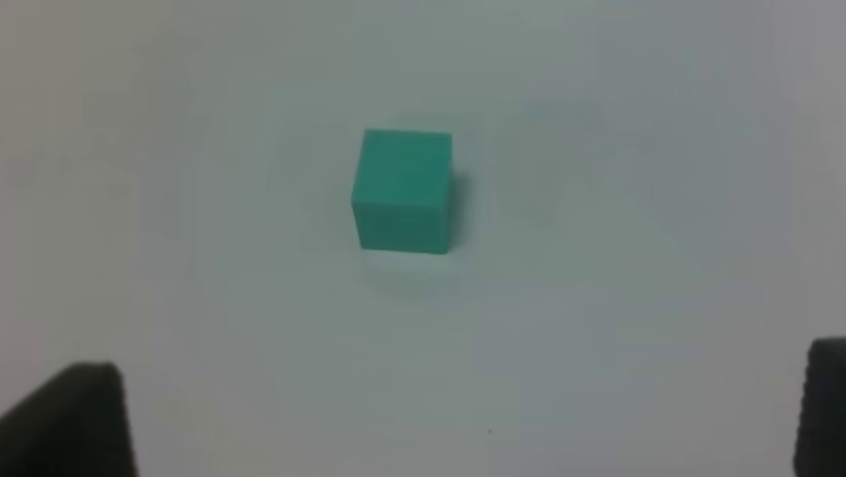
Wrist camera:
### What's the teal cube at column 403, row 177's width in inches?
Approx. 1.4 in

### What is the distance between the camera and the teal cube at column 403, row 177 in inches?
Approx. 13.3 in

